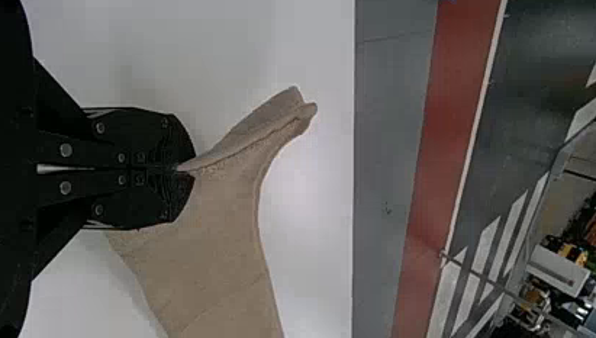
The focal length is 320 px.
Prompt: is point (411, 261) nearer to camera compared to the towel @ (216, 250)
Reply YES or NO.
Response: NO

